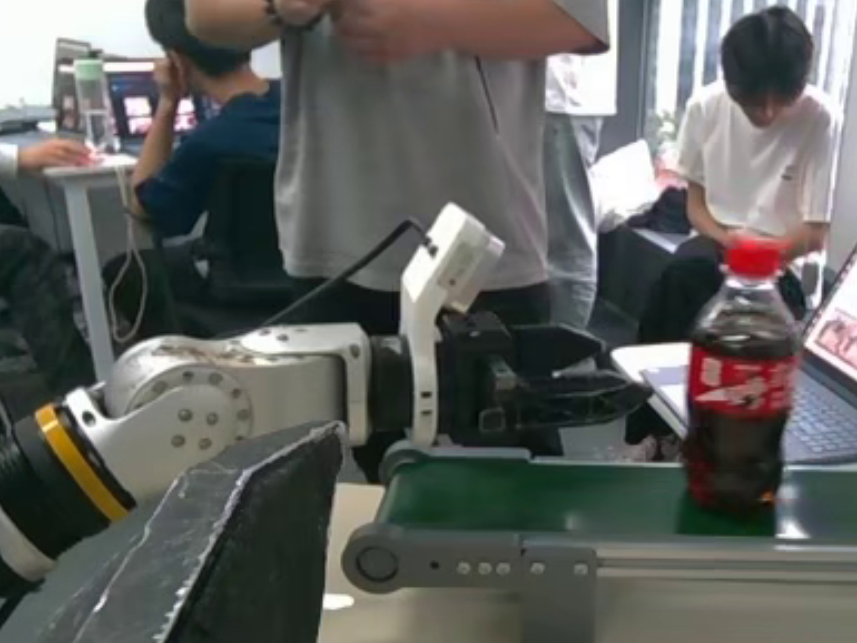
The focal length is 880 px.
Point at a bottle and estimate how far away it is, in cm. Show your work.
Location: (742, 339)
Edges: (733, 511), (750, 238)
Span in the image = sqrt((750 - 733)**2 + (511 - 238)**2) = 274 px
True span ~ 15.4 cm
Depth = focal length * true span / span in the image = 880 * 15.4 / 274 = 49.5 cm
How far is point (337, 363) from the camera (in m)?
0.401
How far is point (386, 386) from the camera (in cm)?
42.2
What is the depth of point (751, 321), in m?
0.467
